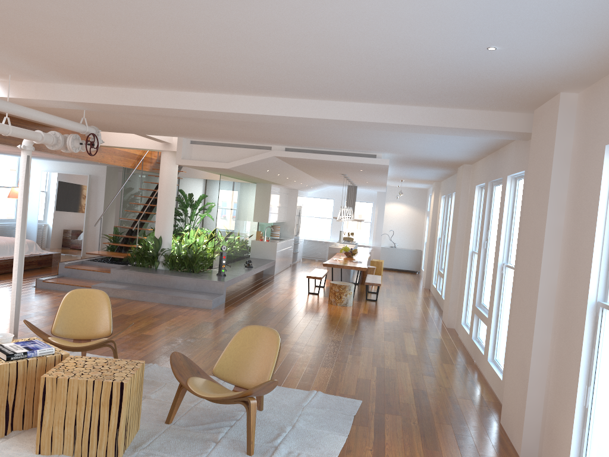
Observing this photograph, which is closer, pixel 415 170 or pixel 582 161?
pixel 582 161

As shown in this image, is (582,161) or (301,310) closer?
(582,161)

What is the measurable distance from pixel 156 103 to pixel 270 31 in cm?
249

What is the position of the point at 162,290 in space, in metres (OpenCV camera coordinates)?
(-2.39, 1.04, 8.86)

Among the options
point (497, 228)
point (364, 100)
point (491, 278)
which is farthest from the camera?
point (491, 278)

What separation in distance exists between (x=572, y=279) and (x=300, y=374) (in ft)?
9.67

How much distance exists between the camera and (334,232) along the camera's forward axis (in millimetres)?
18173

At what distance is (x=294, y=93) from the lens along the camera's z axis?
4859 millimetres

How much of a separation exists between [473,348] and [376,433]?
126 inches

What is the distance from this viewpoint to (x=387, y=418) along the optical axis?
460cm

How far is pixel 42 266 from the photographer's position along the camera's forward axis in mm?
10948

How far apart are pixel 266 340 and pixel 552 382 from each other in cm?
220

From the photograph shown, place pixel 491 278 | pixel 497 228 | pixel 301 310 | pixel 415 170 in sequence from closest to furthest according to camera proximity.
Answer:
1. pixel 497 228
2. pixel 491 278
3. pixel 301 310
4. pixel 415 170

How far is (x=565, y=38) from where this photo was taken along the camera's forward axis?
2.84m

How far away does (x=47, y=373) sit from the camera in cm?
347

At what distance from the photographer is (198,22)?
3136 mm

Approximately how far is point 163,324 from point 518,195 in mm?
4821

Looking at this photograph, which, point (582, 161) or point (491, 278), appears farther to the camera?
point (491, 278)

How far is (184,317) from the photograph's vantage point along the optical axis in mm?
7718

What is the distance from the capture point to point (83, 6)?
3042mm

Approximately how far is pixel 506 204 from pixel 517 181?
11.1 inches

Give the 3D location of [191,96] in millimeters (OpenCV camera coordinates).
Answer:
(-1125, -1309, 5239)

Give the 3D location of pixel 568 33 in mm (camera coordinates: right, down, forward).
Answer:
(1381, -1020, 2755)
